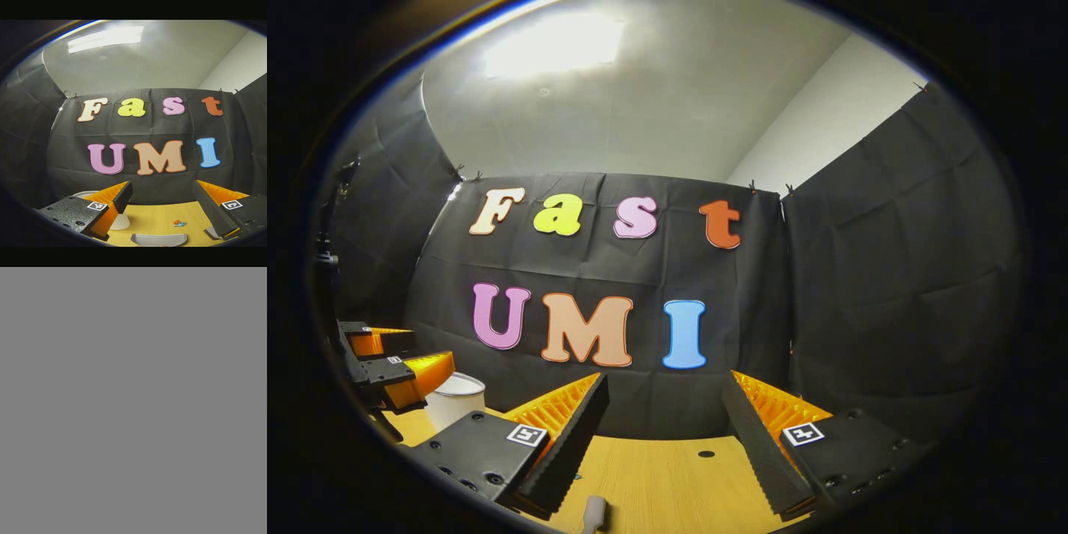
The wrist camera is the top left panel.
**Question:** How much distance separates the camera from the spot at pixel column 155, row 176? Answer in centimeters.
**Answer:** 57.6 centimeters

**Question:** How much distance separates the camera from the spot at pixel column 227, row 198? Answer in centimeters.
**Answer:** 5.9 centimeters

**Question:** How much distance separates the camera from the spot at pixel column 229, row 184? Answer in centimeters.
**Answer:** 48.0 centimeters

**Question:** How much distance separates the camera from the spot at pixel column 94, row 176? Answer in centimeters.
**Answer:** 63.1 centimeters

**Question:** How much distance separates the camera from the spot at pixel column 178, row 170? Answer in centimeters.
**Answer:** 56.7 centimeters

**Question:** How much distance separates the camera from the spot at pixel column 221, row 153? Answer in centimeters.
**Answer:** 54.4 centimeters

